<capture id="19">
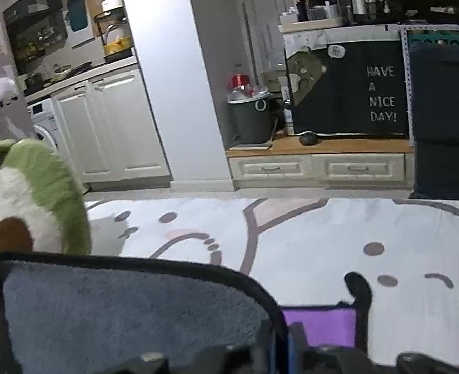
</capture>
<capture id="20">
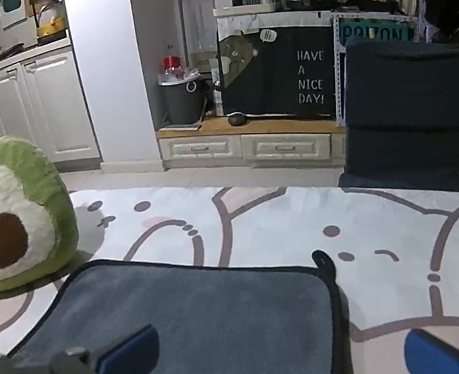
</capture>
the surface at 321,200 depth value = 0.47 meters
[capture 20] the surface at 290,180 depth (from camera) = 1.99 meters
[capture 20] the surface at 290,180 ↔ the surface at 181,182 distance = 0.60 meters
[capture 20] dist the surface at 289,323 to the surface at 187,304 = 0.10 meters
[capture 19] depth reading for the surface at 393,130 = 1.78 meters
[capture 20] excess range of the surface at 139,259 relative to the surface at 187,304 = 0.08 meters
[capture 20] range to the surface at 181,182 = 2.13 meters
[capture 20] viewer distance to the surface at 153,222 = 0.48 meters
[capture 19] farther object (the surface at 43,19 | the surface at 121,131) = The surface at 43,19
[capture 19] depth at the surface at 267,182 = 2.16 meters
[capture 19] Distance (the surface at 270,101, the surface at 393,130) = 0.71 meters
